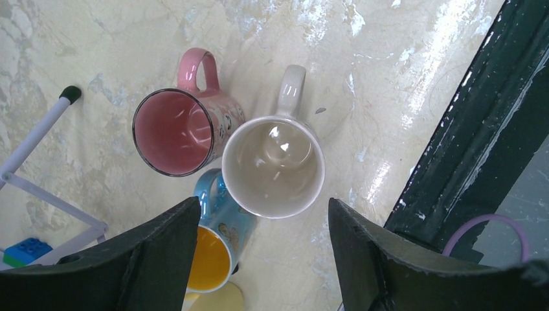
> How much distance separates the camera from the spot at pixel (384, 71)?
Approx. 338 millimeters.
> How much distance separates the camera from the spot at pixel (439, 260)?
Approx. 69 millimeters.
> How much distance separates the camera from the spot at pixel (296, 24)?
Approx. 341 millimeters.
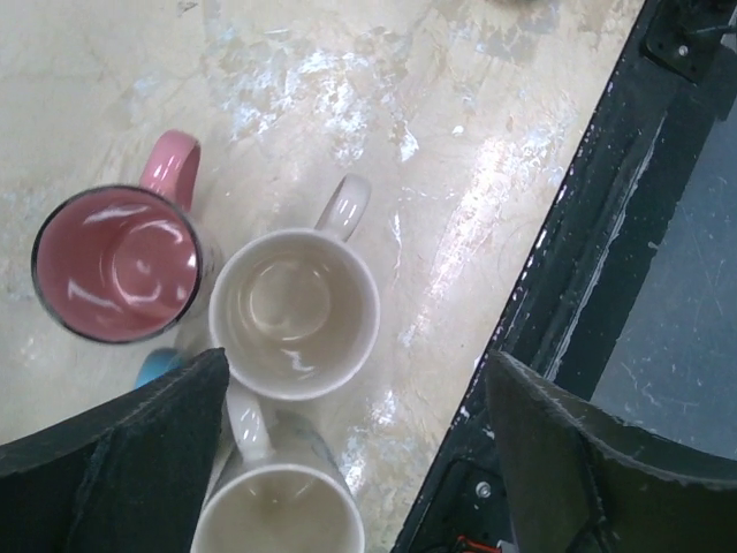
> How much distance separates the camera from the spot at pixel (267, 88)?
Approx. 399 millimeters.
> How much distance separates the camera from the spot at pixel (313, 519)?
Approx. 355 millimeters.
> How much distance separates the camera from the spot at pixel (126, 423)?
Approx. 90 millimeters.
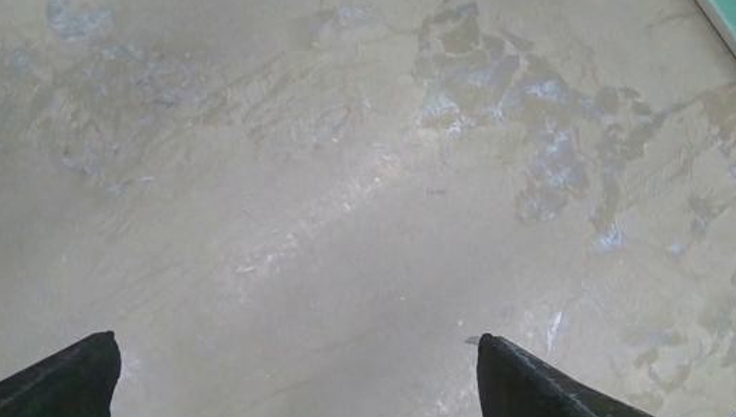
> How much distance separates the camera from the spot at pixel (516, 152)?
Approx. 387 millimeters.
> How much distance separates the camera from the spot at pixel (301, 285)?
Approx. 337 millimeters.
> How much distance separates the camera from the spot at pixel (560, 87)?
Approx. 404 millimeters.
